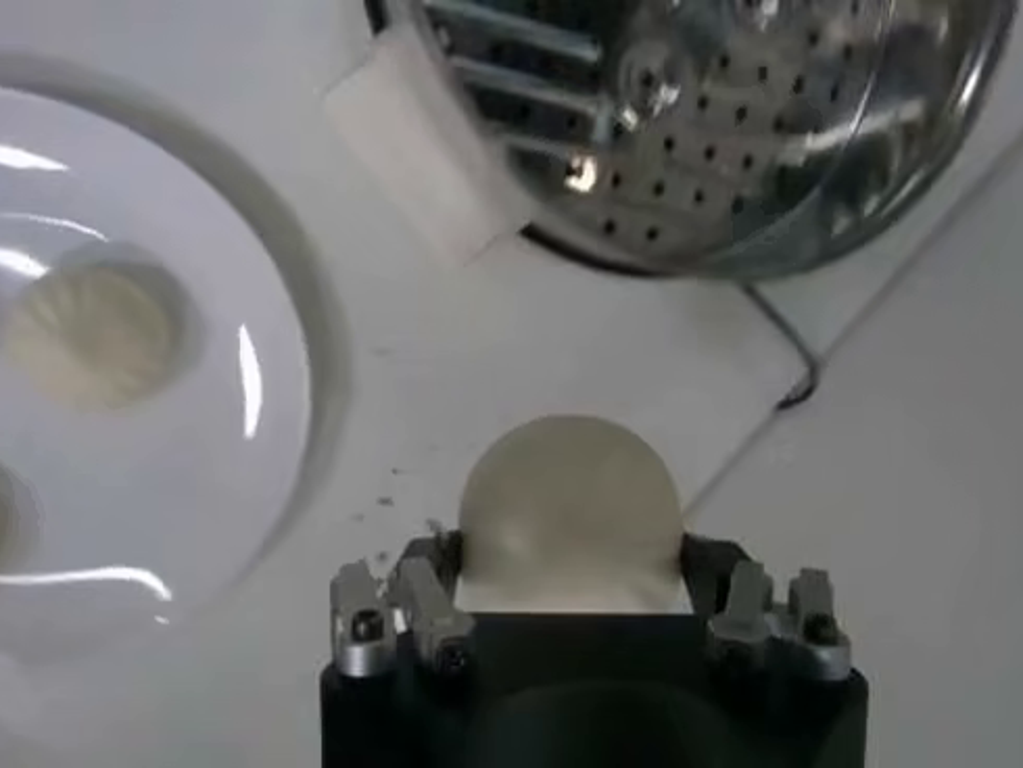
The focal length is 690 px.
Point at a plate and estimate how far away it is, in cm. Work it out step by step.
Location: (17, 190)
Endpoints: (86, 113), (86, 650)
Size in the image = 650 − 113 = 537 px
Real size ≈ 31.0 cm
Distance = focal length × real size / size in the image = 690 × 31.0 / 537 = 39.8 cm
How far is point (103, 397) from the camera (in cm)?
39.3
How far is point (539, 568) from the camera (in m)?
0.232
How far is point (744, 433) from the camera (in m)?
0.573
